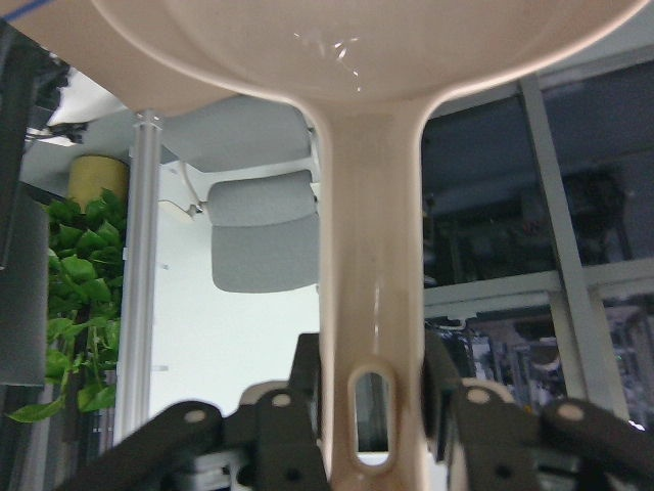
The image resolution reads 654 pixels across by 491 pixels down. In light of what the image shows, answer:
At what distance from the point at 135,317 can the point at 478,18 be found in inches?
29.89

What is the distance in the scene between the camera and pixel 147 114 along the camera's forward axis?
80.4 cm

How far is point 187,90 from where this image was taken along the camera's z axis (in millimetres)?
755

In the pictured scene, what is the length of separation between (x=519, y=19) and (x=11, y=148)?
2.162 ft

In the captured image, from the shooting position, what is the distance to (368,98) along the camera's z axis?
13.9 cm

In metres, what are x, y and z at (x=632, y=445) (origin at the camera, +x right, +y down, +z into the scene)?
(0.056, 0.038, 0.090)

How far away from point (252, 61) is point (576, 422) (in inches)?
5.68

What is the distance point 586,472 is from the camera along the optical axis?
9.6 centimetres

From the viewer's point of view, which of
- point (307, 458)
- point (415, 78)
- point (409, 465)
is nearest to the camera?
point (307, 458)

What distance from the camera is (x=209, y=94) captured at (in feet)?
2.536

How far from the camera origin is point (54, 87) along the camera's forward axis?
2.426 ft

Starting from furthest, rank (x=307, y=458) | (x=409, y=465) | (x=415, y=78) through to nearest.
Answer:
1. (x=415, y=78)
2. (x=409, y=465)
3. (x=307, y=458)

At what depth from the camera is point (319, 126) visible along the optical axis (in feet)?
0.453

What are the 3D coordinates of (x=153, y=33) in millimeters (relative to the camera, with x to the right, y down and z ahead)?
(-55, -64, 145)

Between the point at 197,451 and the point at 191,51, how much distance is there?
120 millimetres

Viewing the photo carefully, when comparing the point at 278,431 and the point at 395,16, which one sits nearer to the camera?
the point at 278,431

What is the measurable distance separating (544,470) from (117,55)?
719 mm

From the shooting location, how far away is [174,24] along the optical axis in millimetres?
158

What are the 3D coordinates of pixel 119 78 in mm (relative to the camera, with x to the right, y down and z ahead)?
(-320, -244, 706)

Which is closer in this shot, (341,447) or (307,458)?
(307,458)

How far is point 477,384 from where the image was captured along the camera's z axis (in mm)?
110

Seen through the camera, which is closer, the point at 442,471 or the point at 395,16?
the point at 442,471

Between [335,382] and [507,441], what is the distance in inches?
2.07
